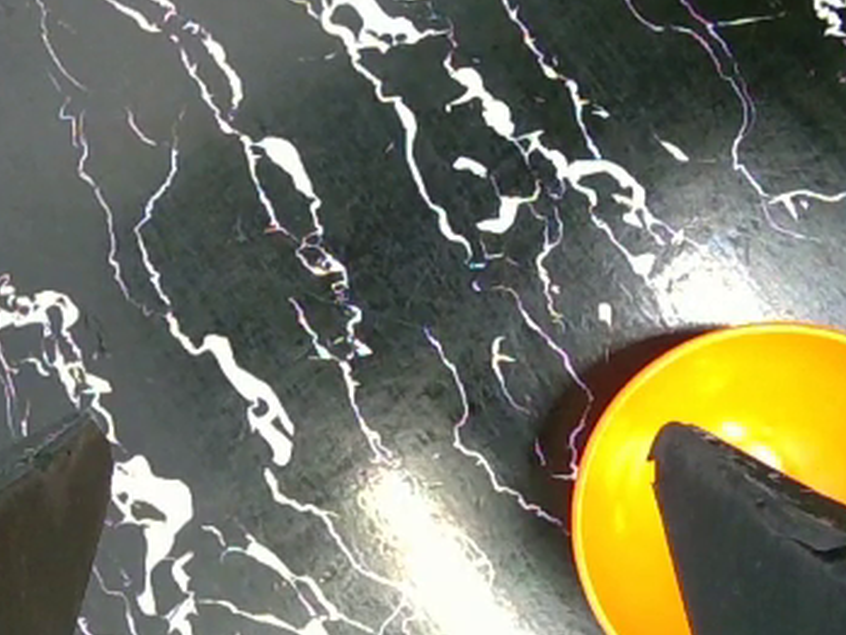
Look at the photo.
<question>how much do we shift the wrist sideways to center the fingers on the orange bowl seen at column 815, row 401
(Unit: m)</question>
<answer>right 0.128</answer>
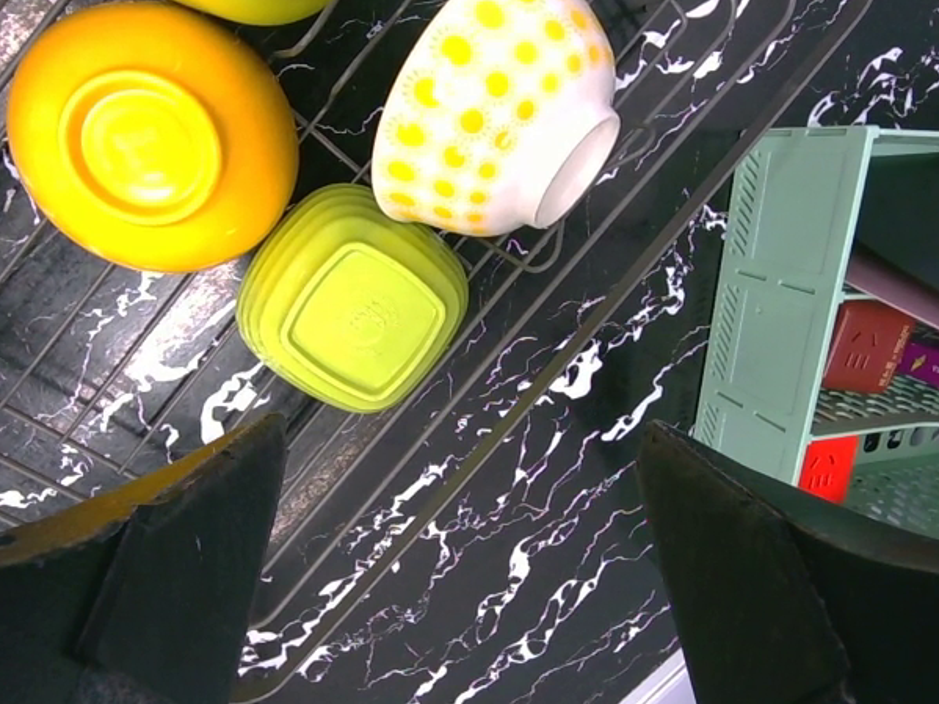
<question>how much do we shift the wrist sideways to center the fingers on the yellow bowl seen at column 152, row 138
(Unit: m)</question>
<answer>left 0.108</answer>
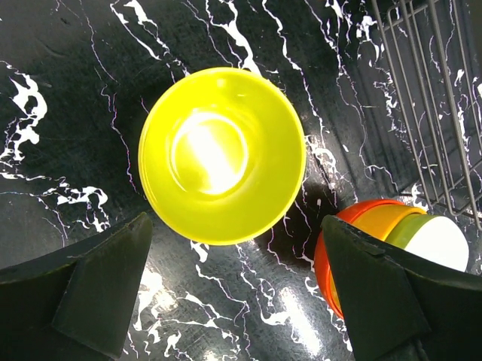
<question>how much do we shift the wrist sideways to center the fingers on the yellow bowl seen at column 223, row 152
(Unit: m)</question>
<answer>left 0.013</answer>
